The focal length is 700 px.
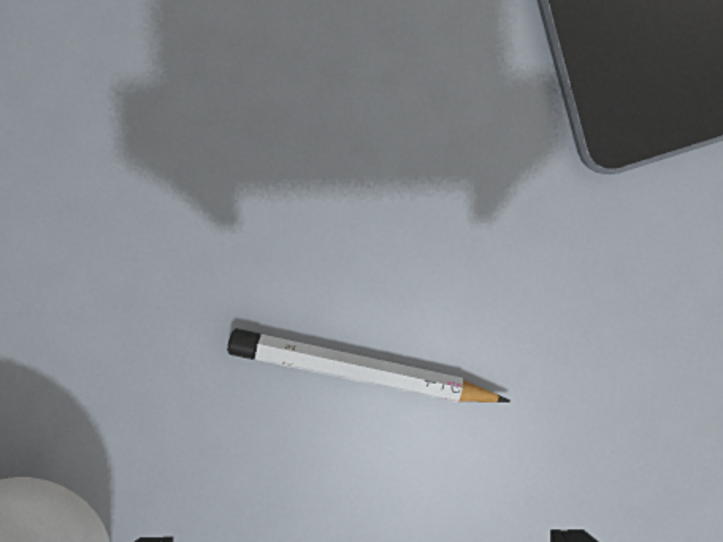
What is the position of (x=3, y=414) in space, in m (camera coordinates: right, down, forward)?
(-0.131, 0.053, 0.267)

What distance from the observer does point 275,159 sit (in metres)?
0.246

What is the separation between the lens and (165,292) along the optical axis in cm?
25.6

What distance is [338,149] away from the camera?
244mm

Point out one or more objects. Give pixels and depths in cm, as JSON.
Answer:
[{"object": "pencil", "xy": [357, 368], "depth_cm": 24.8}, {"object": "phone", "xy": [719, 57], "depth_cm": 22.4}]

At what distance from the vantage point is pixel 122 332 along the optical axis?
0.260 m

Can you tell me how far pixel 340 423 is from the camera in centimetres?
26.2

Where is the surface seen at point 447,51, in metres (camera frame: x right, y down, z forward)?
(0.030, -0.075, 0.236)

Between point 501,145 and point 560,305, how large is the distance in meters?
0.062

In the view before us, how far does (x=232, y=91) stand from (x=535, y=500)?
18.8 cm

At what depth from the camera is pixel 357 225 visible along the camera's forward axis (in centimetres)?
24.8

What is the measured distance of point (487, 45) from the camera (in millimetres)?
235

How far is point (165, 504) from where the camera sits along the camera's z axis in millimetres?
271

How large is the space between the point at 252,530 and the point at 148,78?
17.1 centimetres

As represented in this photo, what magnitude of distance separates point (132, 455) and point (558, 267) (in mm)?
173
